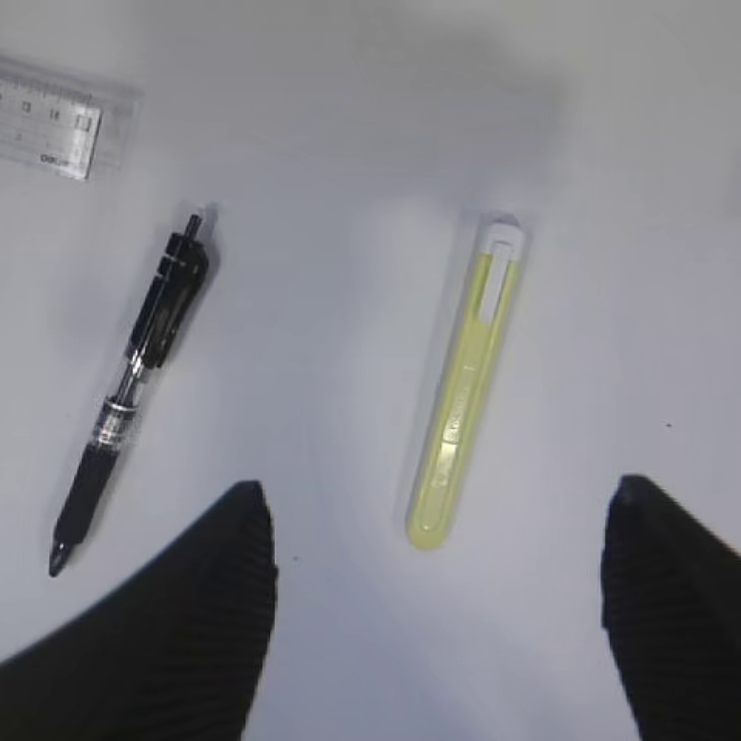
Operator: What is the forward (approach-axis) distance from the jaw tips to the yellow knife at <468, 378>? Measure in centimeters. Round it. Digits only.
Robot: 15
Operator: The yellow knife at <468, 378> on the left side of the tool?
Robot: No.
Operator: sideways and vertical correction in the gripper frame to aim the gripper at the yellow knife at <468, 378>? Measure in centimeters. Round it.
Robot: right: 2 / down: 6
